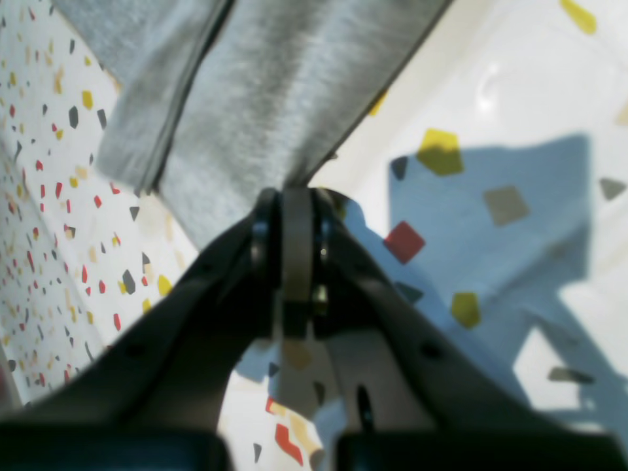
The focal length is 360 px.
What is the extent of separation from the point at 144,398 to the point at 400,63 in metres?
0.10

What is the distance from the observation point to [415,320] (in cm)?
7.1

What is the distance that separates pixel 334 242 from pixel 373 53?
0.185 ft

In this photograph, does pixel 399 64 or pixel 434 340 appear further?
pixel 399 64

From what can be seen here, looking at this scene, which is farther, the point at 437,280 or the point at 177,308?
the point at 437,280

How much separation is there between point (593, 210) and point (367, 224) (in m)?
0.06

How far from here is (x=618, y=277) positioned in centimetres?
8.4

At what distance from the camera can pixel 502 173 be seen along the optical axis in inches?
3.72

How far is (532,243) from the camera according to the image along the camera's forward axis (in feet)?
0.30

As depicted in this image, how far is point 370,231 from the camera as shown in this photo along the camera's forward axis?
0.12 metres

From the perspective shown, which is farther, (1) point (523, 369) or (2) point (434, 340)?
(1) point (523, 369)

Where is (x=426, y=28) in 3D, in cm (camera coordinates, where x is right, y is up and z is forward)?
(3.0, 5.6, 9.8)

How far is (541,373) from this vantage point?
0.315 feet

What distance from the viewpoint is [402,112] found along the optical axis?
4.17 inches

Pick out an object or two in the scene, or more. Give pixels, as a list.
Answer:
- T-shirt [258, 97]

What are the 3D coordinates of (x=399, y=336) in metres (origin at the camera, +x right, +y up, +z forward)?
(0.016, -0.019, 0.067)

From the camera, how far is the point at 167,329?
6.5 centimetres
